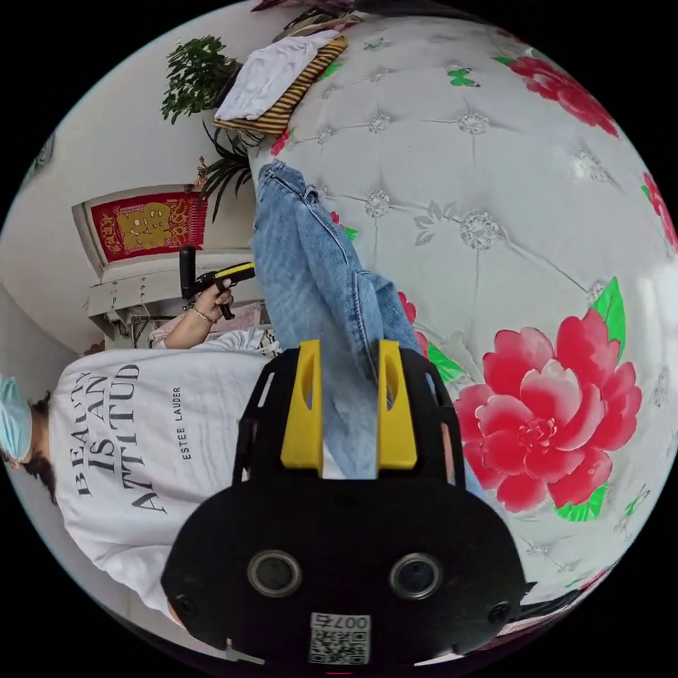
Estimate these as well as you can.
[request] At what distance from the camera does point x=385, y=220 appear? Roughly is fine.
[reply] Approximately 17 cm.
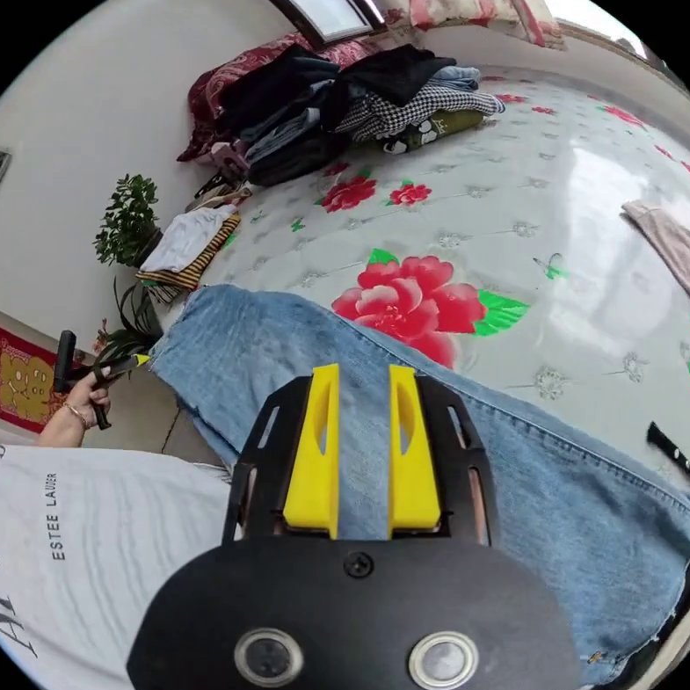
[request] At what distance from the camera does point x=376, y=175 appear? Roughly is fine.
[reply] Approximately 46 cm.
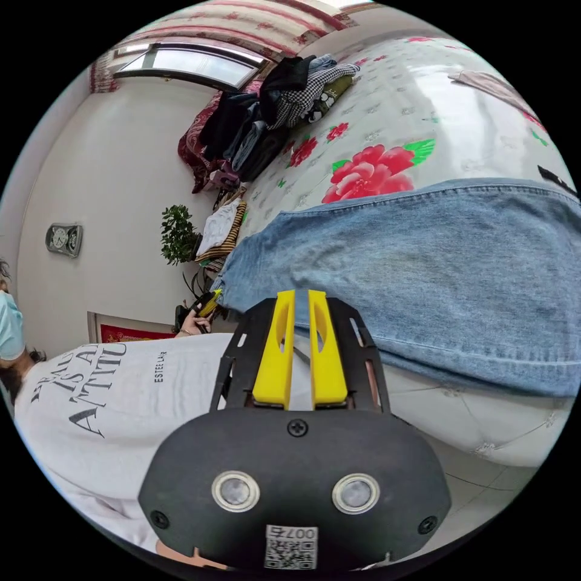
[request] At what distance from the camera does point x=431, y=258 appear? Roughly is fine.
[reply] Approximately 14 cm.
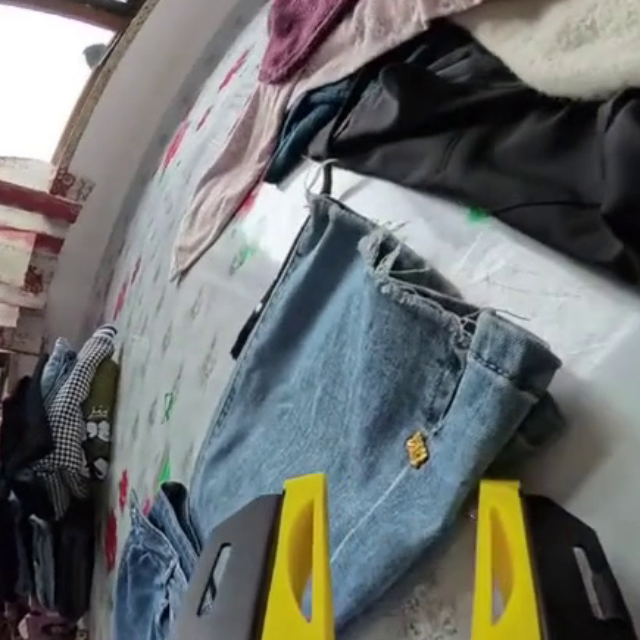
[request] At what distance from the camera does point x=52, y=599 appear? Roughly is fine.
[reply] Approximately 80 cm.
